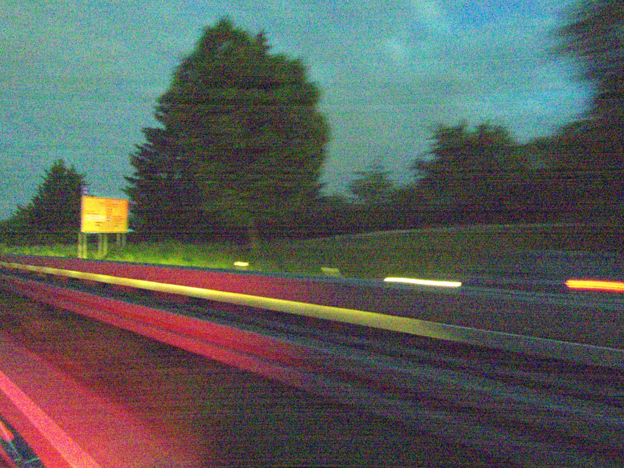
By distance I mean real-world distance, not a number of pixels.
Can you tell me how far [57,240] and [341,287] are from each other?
213 ft

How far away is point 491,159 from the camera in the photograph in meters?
36.9

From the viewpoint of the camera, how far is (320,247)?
22.3 m

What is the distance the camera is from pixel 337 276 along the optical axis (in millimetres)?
18878

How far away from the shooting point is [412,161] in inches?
1697

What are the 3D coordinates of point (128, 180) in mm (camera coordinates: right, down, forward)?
(-20750, -5866, 43819)

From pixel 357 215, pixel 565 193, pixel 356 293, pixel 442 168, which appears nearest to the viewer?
pixel 356 293

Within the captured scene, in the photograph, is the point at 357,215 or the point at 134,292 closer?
the point at 134,292

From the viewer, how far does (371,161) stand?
2769 centimetres

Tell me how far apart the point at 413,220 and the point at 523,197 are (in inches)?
252

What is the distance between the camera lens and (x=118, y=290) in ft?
42.6

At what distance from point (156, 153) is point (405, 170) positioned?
93.3ft

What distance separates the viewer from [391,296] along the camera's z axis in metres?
12.4

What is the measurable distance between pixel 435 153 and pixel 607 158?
3085 centimetres

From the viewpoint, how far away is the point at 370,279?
57.8 ft

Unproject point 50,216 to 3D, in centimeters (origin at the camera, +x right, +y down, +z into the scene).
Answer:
(-4060, -263, 6007)

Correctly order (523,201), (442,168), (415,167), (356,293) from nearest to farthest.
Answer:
(356,293)
(523,201)
(442,168)
(415,167)

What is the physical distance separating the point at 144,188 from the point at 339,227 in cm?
2746

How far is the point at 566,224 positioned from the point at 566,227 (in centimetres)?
11

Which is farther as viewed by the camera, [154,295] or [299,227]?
[299,227]

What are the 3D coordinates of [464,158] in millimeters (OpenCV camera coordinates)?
(15938, -7597, 40709)

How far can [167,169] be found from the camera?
41730 millimetres

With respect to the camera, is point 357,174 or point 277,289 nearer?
point 277,289
